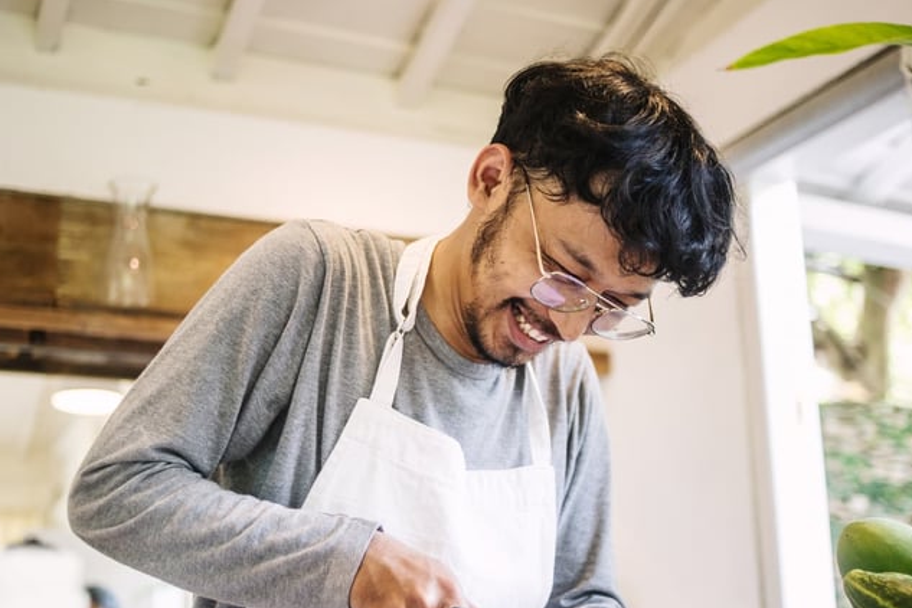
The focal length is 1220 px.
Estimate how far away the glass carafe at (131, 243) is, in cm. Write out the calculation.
Opposite edges: (133, 178), (128, 308)
Real size ≈ 32.9 cm
Size in the image = √((133 − 128)² + (308 − 178)²) = 130 px
Distance from the camera = focal length × real size ÷ size in the image = 1220 × 32.9 ÷ 130 = 308.8 cm
